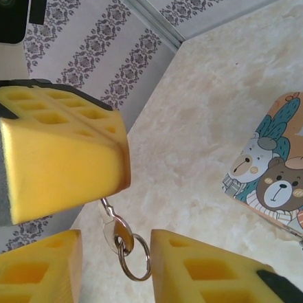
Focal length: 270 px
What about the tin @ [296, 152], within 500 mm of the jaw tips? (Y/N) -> Y
